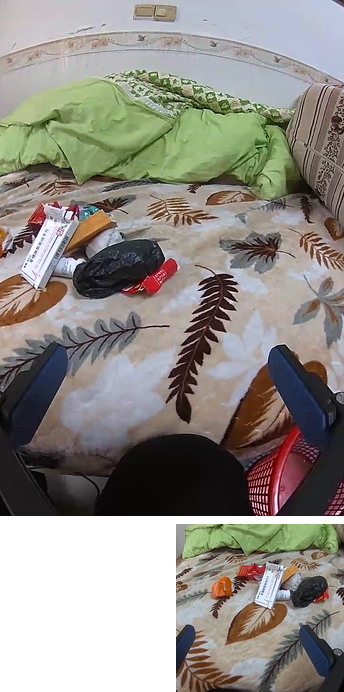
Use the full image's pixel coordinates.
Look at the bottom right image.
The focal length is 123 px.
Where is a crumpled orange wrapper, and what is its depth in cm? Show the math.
Pixel: (221, 587)
Opposite edges: (221, 577), (221, 597)
Size in pixels = 597 - 577 = 20 px
True size: about 6.0 cm
Depth = focal length * true size / size in pixels = 123 * 6.0 / 20 = 36.9 cm
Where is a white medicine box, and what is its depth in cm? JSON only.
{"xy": [269, 586], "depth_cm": 33.3}
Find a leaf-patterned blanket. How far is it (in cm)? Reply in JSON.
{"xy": [260, 636], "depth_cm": 25.0}
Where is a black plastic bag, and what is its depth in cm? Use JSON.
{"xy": [310, 593], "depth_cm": 28.5}
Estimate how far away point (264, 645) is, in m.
0.233
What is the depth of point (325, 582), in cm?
30.0
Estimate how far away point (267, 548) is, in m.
0.702
